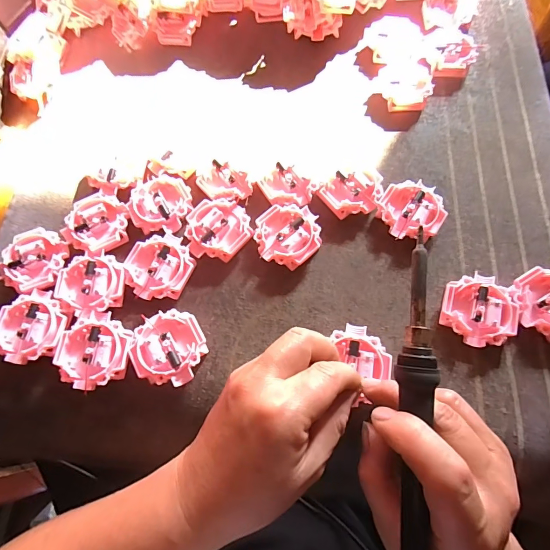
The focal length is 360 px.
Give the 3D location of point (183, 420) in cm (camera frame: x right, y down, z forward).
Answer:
(-6.7, 10.7, 26.3)

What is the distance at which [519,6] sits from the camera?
15.74 inches

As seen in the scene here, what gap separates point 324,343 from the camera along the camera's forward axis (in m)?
0.228

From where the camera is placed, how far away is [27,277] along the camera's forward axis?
29.1cm

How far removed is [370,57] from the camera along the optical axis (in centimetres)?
37.2

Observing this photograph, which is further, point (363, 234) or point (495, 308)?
point (363, 234)

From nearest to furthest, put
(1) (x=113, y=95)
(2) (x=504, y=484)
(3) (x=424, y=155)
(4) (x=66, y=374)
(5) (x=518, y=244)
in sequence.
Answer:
1. (2) (x=504, y=484)
2. (4) (x=66, y=374)
3. (5) (x=518, y=244)
4. (3) (x=424, y=155)
5. (1) (x=113, y=95)

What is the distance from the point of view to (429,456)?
0.161 metres

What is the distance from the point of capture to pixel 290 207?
30.1 centimetres

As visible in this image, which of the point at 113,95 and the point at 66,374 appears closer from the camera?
the point at 66,374

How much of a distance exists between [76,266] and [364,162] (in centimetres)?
25.7

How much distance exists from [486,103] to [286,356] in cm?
32.7

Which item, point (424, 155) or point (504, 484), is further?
point (424, 155)

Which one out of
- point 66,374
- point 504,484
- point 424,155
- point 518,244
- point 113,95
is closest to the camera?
point 504,484

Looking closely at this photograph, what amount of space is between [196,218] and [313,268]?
10.5 centimetres

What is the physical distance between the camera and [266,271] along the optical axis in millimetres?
294

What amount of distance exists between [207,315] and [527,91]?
378mm

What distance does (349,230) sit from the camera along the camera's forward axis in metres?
0.306

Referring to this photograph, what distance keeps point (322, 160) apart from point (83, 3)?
0.314m

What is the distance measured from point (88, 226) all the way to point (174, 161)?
0.093m

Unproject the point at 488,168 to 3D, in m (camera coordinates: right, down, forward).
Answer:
(0.193, -0.096, 0.324)

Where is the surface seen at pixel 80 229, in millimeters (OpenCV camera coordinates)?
(-162, -38, 299)

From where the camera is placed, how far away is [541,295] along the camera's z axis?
0.891 ft
